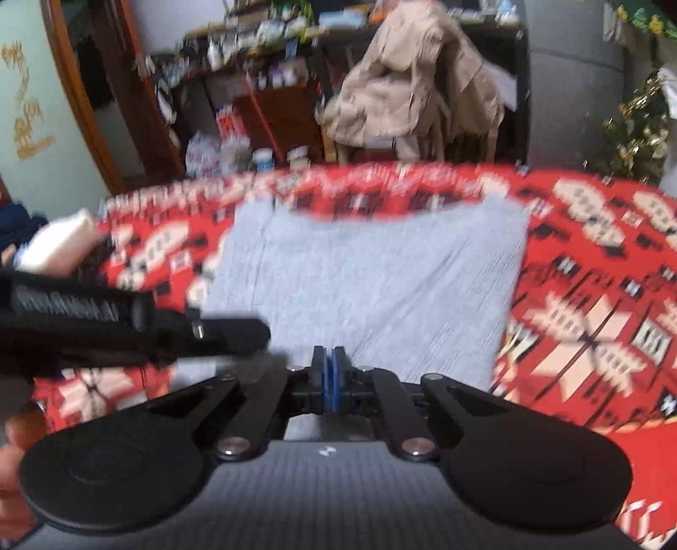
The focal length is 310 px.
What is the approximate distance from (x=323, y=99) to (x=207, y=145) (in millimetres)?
894

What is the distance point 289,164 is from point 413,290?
1.659 meters

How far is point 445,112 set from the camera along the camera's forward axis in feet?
2.592

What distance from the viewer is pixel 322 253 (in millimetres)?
243

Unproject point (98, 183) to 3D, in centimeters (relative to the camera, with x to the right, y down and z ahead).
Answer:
(-137.1, -56.6, 143.4)

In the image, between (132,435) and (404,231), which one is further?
(404,231)

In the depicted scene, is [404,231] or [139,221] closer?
[404,231]

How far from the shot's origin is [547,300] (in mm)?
183

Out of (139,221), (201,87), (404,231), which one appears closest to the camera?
(404,231)

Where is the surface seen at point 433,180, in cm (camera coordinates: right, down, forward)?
(12.0, -11.2, 33.2)

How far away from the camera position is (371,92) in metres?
0.828

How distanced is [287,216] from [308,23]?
1581mm

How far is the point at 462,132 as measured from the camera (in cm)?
88.8

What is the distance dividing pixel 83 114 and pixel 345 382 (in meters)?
2.010

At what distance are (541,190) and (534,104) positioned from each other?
1.142 m

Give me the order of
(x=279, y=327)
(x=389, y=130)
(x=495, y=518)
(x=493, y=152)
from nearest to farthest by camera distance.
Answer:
(x=495, y=518), (x=279, y=327), (x=389, y=130), (x=493, y=152)

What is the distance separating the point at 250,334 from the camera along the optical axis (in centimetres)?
14.3

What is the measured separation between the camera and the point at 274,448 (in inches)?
2.19

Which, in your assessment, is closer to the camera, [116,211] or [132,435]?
[132,435]

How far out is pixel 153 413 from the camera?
0.062m

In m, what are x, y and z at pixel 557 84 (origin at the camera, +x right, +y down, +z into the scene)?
(0.961, -0.811, 0.852)

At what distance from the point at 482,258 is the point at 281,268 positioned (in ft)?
0.483

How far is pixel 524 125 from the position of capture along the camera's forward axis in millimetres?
1098
